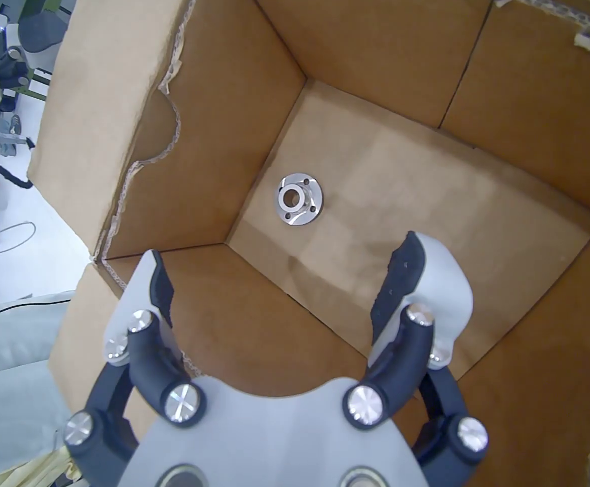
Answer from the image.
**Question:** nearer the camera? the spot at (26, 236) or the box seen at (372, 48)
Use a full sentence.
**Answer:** Of the spot at (26, 236) and the box seen at (372, 48), the shallower in depth is the box seen at (372, 48).

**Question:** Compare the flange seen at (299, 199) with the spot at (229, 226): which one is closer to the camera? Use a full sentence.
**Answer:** Of the flange seen at (299, 199) and the spot at (229, 226), the lower depth value goes to the flange seen at (299, 199).

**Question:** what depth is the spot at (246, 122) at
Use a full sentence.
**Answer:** The z-distance from the camera to the spot at (246, 122) is 8.5 inches.

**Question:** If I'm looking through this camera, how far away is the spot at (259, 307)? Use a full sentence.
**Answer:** By my estimate, the spot at (259, 307) is 9.3 inches from the camera.

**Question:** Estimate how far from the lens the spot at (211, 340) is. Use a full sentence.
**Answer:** The picture puts the spot at (211, 340) at a depth of 6.8 inches.

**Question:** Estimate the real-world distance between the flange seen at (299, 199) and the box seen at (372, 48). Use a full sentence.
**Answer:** The flange seen at (299, 199) and the box seen at (372, 48) are 5.3 inches apart.

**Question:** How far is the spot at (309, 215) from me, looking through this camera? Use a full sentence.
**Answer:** The camera is separated from the spot at (309, 215) by 10.1 inches.

